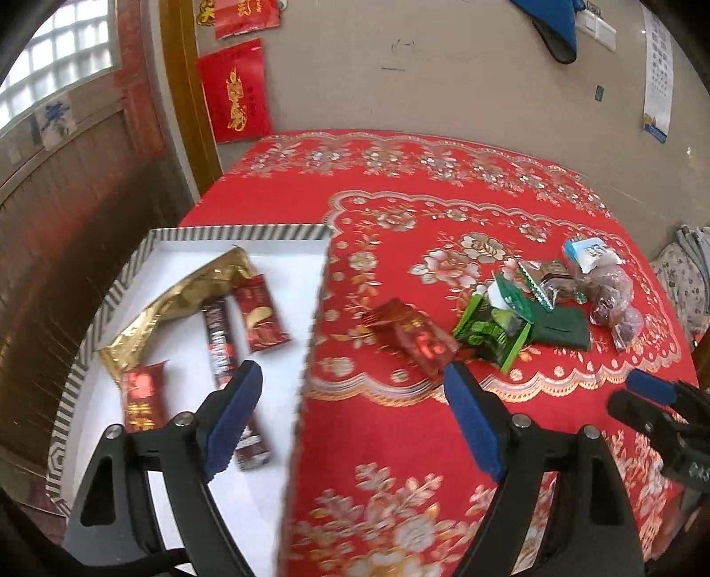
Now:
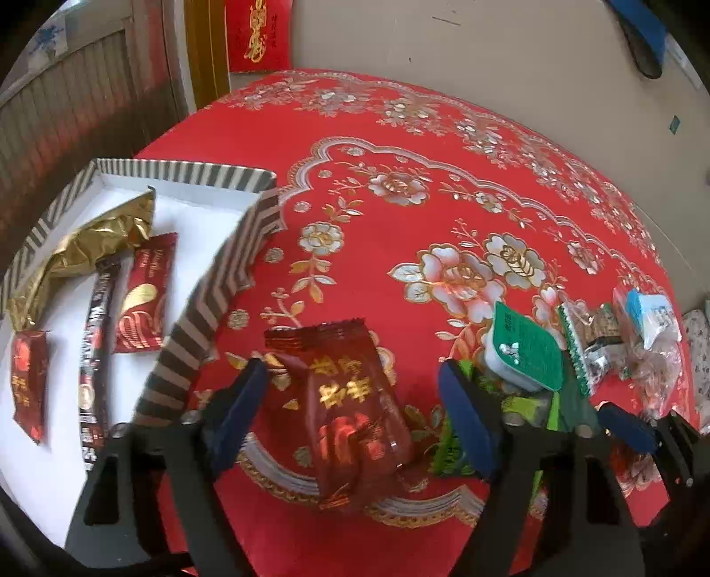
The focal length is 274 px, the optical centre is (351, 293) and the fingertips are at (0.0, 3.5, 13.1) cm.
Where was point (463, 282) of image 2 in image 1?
[452, 267]
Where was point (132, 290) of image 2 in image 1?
[250, 312]
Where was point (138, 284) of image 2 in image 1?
[252, 308]
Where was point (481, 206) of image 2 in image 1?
[452, 219]
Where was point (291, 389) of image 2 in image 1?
[379, 341]
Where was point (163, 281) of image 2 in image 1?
[269, 303]
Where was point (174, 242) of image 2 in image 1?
[263, 280]
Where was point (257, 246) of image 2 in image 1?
[328, 272]
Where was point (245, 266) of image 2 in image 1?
[325, 285]
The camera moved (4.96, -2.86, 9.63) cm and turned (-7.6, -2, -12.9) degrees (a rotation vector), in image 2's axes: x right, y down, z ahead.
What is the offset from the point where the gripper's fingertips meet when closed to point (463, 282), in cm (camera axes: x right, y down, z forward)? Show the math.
In image 1: (452, 267)
Lens distortion: small
Without the rotation = (452, 267) rotated by (7.6, 2, 12.9) degrees = (472, 255)
Shift in y = 255 - 282 = -27 px
Pixels from centre = 255 - 293 = -38 px
Depth = (focal length * move down - pixels from centre * move ahead) / shift = (274 * (-2.86) - (-38) * 9.63) / (-27) = (-783.64 - (-365.94)) / (-27) = -417.7 / (-27) = 15.5 cm
Right of the camera: about 6.7 cm
Down from the camera: about -0.6 cm
From the fingertips = (right, down, depth) - fingertips = (6.7, -0.6, 15.5) - (0.0, 3.5, 13.1) = (6.7, -4.1, 2.4) cm
Is that point where the fingertips would close? no
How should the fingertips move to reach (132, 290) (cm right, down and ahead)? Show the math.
In image 1: (250, 312)
Lens distortion: too large to triangulate
Estimated depth: about 11.7 cm
Right of the camera: about -12.3 cm
Down from the camera: about -0.1 cm
From the fingertips = (right, down, depth) - fingertips = (-12.3, -0.1, 11.7) - (0.0, 3.5, 13.1) = (-12.3, -3.6, -1.4) cm
Is that point where the fingertips would close? no
